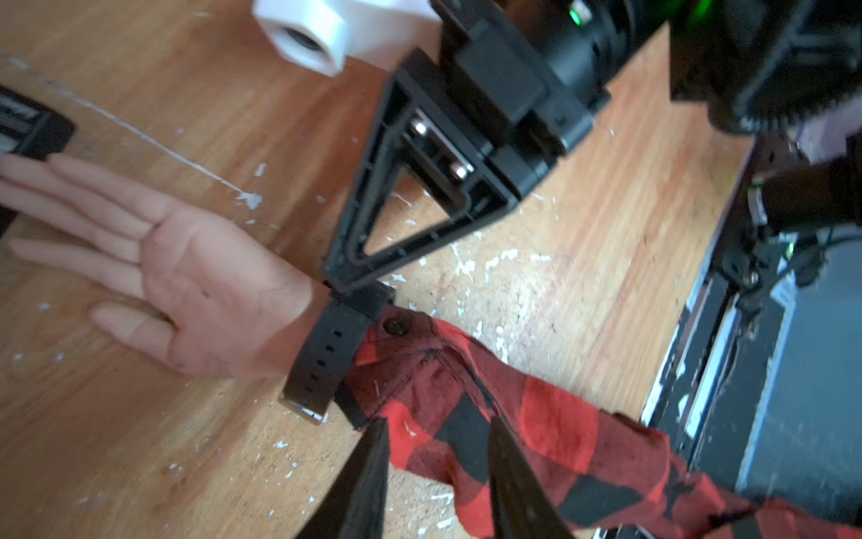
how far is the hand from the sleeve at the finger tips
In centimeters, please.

5 cm

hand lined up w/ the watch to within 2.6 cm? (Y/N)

N

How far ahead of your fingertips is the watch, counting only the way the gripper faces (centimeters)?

4 cm

